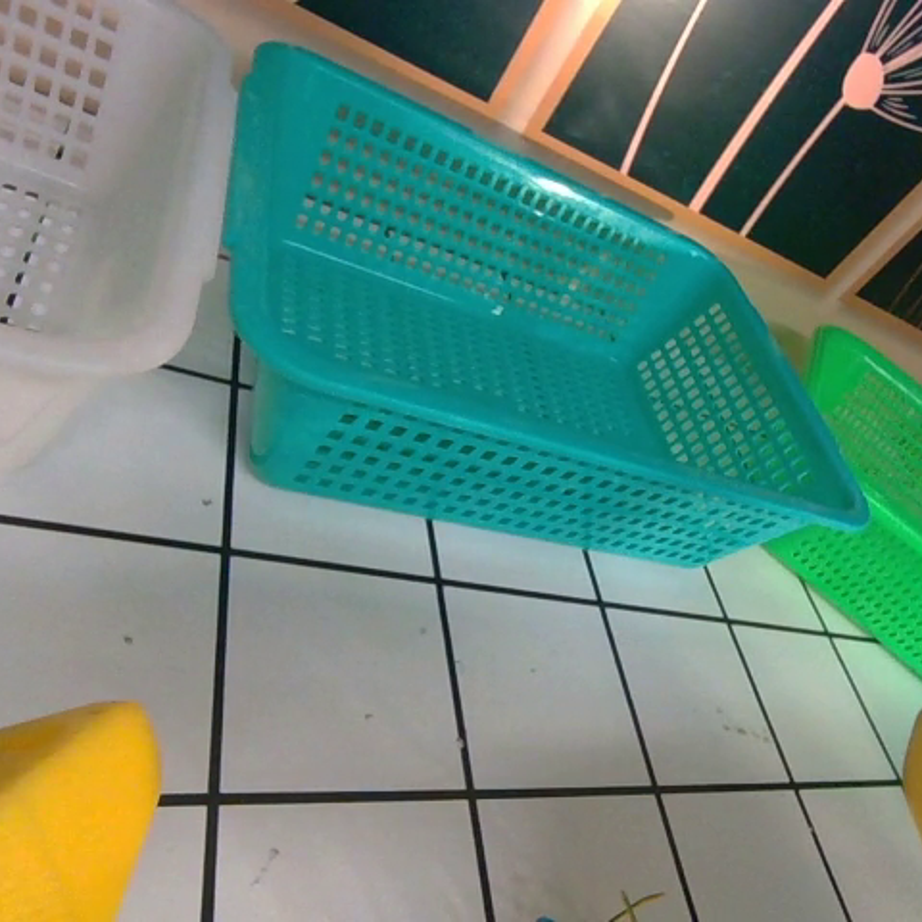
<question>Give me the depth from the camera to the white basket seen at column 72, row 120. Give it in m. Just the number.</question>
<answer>0.378</answer>
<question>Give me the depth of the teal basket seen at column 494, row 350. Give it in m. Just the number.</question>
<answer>0.516</answer>
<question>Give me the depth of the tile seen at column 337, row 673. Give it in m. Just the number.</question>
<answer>0.306</answer>
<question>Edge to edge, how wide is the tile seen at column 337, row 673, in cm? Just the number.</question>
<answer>9.3</answer>
